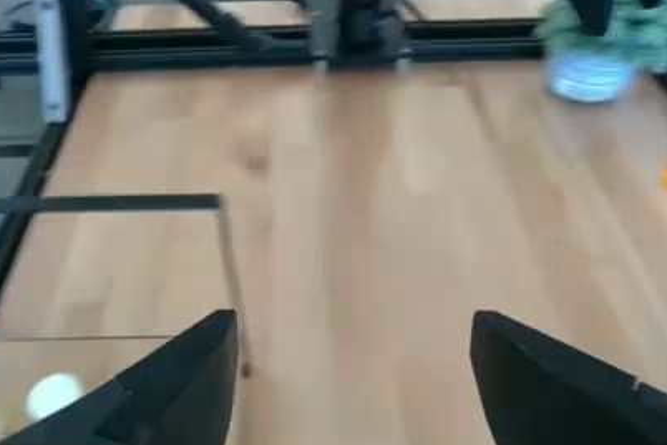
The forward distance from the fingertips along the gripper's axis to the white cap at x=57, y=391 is 14.3 cm.
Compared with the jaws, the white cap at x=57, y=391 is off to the left.
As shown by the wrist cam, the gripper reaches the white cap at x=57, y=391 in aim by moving down.
